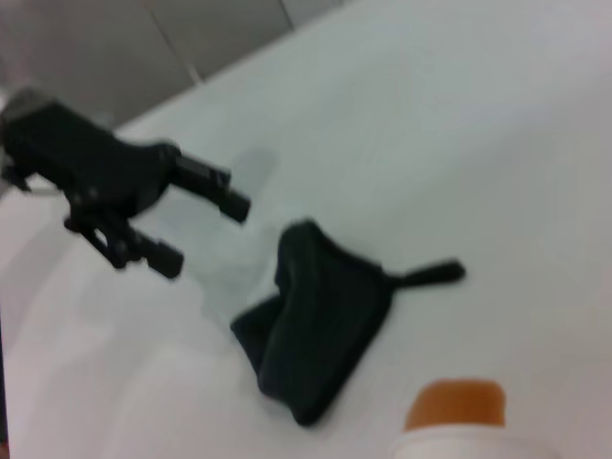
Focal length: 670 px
pixel 35,44 distance to camera: 1555 millimetres
camera depth of the rag seen at 319,323: 393 millimetres
pixel 74,341 range from camera: 485 millimetres
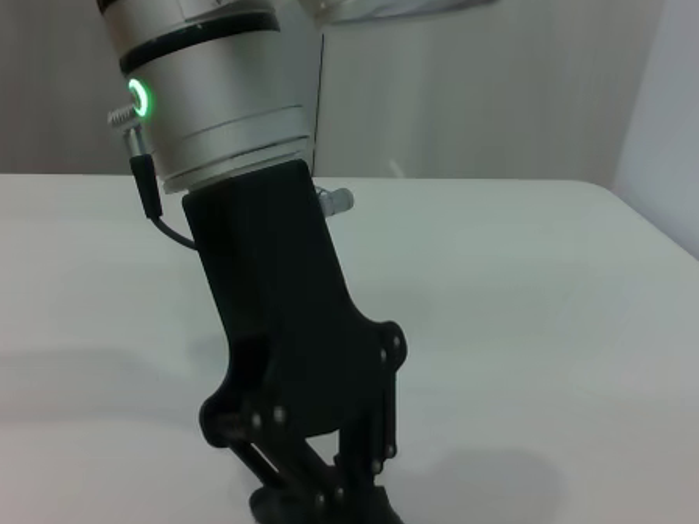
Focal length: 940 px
pixel 631,235 distance to camera: 715 millimetres
camera depth of pixel 428,451: 446 millimetres
pixel 3,375 range from camera: 457 millimetres
